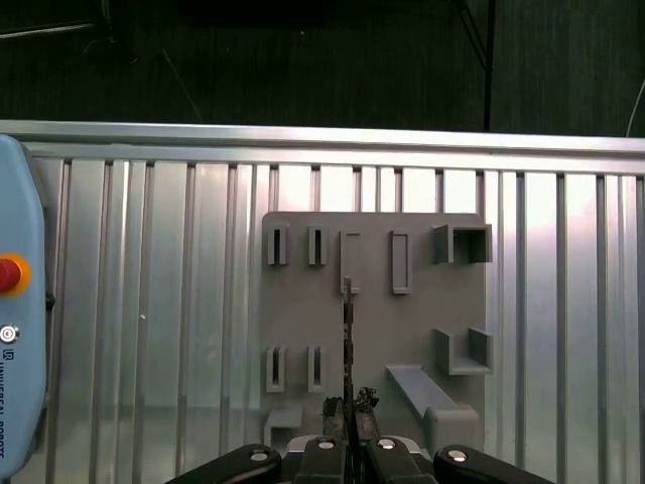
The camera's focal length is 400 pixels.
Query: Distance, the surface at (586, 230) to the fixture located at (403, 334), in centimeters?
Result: The distance separating the surface at (586, 230) and the fixture located at (403, 334) is roughly 20.4 cm.
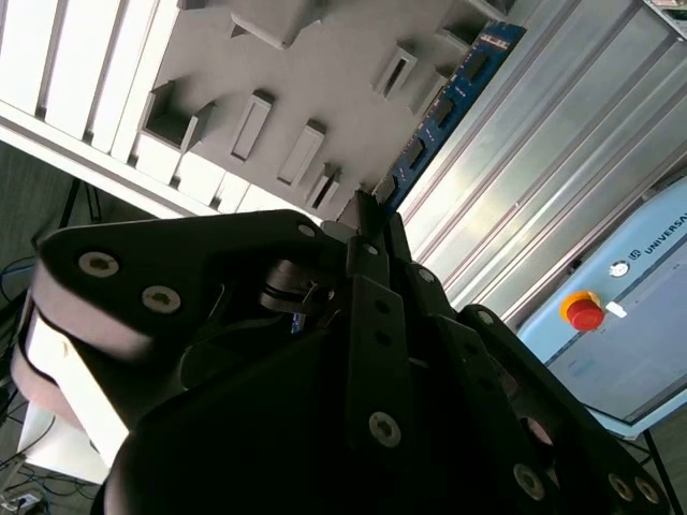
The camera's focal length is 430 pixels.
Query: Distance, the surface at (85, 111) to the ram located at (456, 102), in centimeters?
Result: The distance separating the surface at (85, 111) and the ram located at (456, 102) is roughly 33.4 cm.
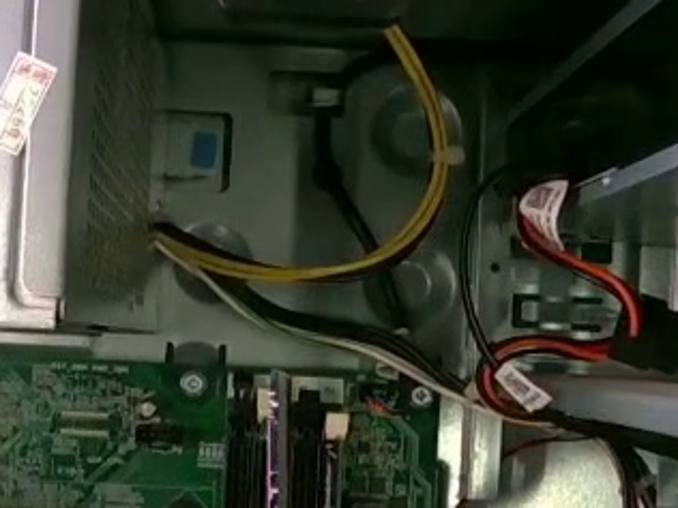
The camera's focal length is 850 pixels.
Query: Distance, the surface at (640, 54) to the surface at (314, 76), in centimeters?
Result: The distance separating the surface at (640, 54) and the surface at (314, 76) is roughly 12.0 cm.
